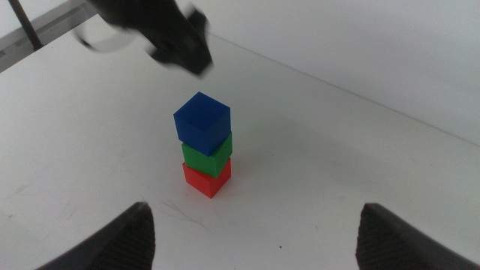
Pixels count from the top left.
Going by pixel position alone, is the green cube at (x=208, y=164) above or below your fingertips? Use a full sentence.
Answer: The green cube at (x=208, y=164) appears above the fingertips in the photo.
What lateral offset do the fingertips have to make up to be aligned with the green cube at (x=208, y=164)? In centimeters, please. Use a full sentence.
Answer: Compared with the fingertips, the green cube at (x=208, y=164) sits off to the side by 4.7 centimeters left.
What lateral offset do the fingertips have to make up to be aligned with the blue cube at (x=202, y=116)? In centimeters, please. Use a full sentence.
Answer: Compared with the fingertips, the blue cube at (x=202, y=116) sits off to the side by 5.1 centimeters left.
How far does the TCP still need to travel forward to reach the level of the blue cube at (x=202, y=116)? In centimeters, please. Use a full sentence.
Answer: In the gripper's forward direction, the gap from the tips to the blue cube at (x=202, y=116) measures 28.6 centimeters.
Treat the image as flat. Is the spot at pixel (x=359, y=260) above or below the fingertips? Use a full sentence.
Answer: In the image, the spot at pixel (x=359, y=260) is below the fingertips.
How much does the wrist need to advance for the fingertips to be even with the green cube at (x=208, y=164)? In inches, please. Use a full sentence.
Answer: Looking down the gripper's axis, the fingertips are behind the green cube at (x=208, y=164) by 12.0 inches.
